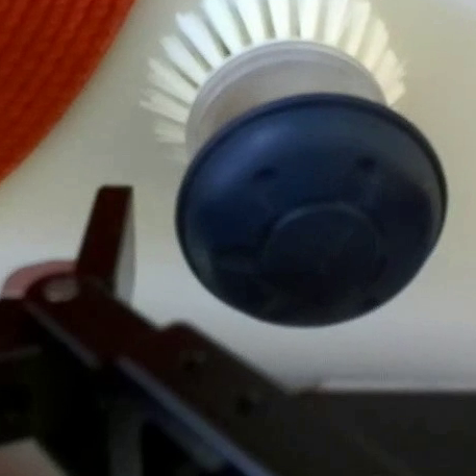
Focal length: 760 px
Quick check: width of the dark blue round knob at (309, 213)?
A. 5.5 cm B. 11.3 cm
A
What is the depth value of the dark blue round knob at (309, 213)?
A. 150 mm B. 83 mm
A
